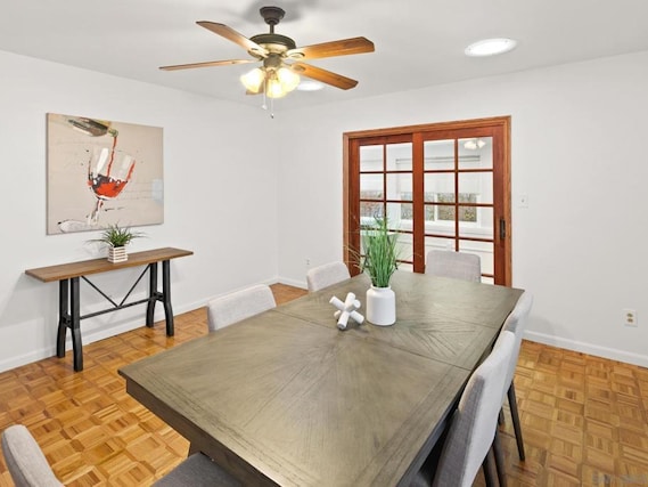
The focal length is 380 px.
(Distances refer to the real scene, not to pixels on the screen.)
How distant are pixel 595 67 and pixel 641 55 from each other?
27 cm

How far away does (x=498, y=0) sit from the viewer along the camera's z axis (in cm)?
199

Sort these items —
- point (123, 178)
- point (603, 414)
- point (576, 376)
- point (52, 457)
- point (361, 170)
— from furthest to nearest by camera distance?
point (361, 170) → point (123, 178) → point (576, 376) → point (603, 414) → point (52, 457)

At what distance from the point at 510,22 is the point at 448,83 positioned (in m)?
1.30

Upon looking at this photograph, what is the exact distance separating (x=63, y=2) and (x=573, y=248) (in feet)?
12.3

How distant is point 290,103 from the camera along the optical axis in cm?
441

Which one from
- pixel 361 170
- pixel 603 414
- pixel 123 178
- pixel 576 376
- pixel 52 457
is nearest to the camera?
pixel 52 457

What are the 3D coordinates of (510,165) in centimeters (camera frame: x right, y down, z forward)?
(160, -66, 330)

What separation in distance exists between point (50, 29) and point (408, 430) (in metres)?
2.90

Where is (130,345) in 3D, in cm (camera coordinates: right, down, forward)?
(-164, 86, 320)

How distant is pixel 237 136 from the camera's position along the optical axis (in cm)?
437

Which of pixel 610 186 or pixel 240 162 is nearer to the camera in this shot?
pixel 610 186

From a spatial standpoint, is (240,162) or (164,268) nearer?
(164,268)

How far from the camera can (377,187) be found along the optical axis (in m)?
4.21

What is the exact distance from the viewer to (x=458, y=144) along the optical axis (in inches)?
142

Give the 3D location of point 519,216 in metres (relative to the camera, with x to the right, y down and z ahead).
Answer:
(1.68, -0.23, 3.30)

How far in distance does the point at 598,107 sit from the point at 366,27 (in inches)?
75.4

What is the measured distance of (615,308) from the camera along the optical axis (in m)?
2.94

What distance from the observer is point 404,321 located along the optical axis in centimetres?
176

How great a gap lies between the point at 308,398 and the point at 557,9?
94.3 inches

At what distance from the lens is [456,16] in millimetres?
2169

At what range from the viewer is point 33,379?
104 inches

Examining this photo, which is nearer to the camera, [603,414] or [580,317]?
[603,414]
